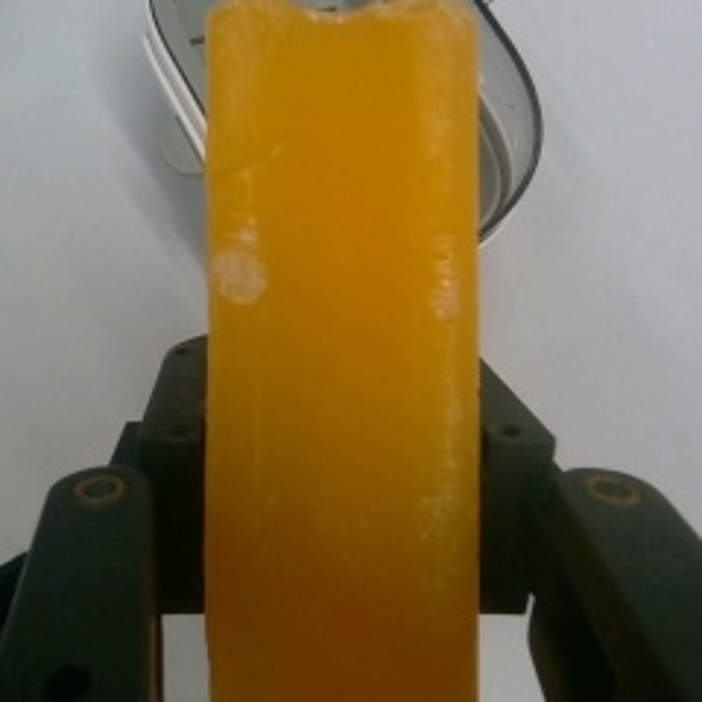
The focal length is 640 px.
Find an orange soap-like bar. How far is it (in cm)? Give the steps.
Pixel: (343, 109)
Opposite edges: (209, 351), (475, 351)
Span in pixels = 475 - 209 = 266 px
Physical span ~ 3.0 cm
Distance = focal length * physical span / span in pixels = 640 * 3.0 / 266 = 7.2 cm
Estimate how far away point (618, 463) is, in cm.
20.9
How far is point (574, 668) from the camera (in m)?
0.065
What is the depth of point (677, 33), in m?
0.238
